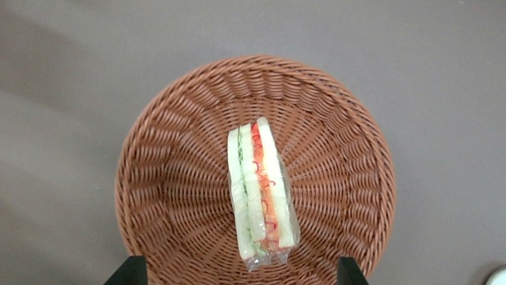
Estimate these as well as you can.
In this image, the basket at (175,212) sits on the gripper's left.
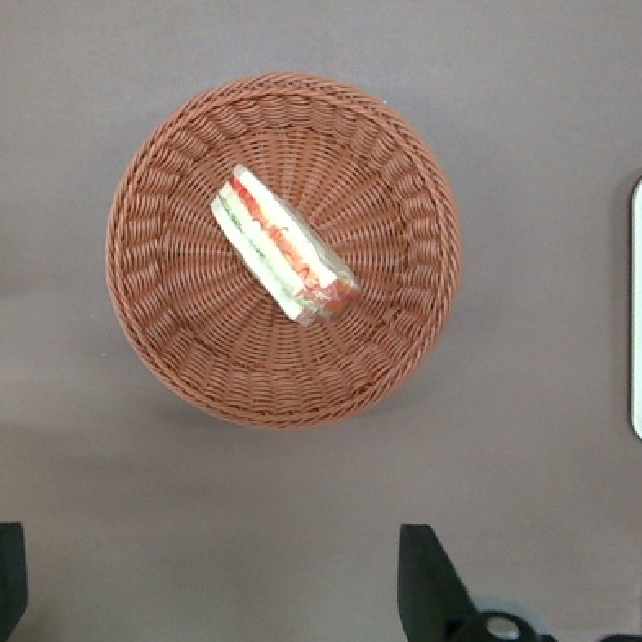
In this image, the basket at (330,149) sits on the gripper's right.
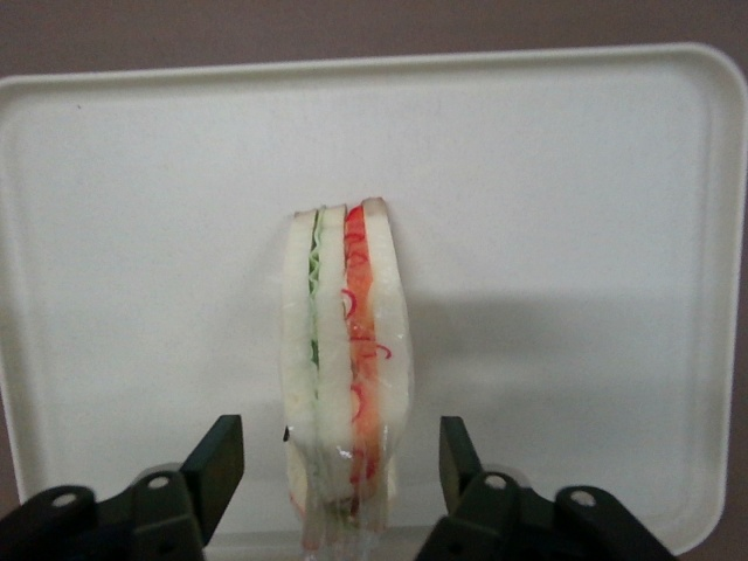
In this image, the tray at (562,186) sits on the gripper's right.
